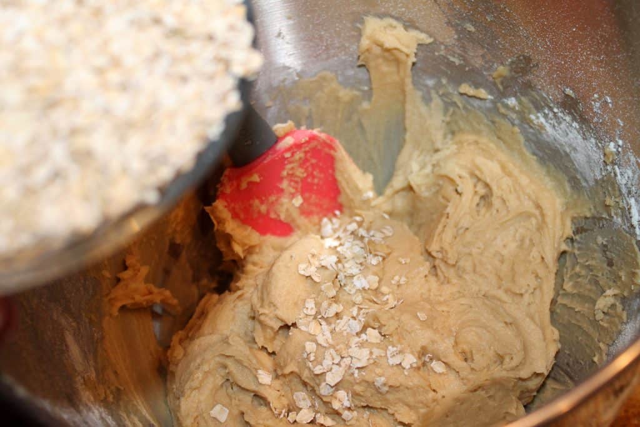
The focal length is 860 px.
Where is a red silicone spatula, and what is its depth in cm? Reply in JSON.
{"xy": [279, 177], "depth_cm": 40.2}
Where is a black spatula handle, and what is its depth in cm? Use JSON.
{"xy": [251, 139], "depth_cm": 39.0}
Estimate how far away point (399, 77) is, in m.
0.404
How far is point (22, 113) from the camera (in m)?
0.252
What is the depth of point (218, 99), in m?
0.262
